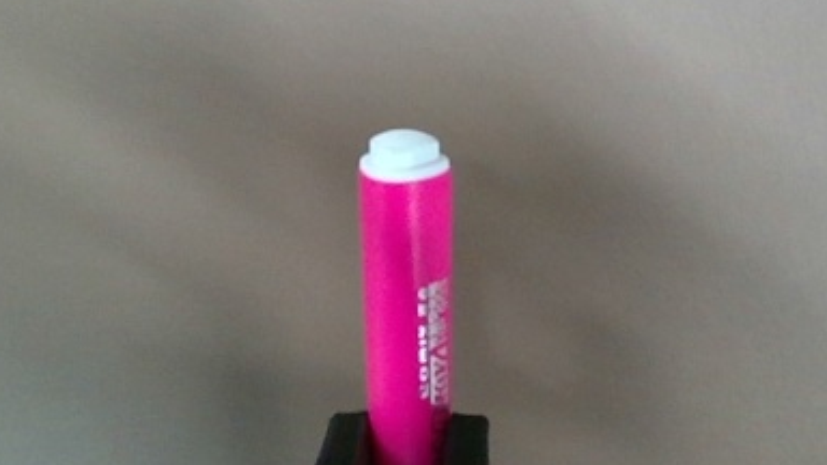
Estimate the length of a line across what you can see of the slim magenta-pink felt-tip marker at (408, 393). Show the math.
Actual span ≈ 1.5 cm
Edges: (367, 393), (449, 393)
Span in pixels = 449 - 367 = 82 px
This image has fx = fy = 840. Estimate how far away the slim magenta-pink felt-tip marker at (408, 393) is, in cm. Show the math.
Distance = focal length · actual span / span in pixels = 840 · 1.5 / 82 = 15.4 cm
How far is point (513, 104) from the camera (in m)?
0.192
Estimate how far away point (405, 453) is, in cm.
15.2
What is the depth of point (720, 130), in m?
0.191
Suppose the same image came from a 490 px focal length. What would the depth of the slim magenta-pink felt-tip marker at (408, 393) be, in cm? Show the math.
Distance = focal length · actual span / span in pixels = 490 · 1.5 / 82 = 9.0 cm
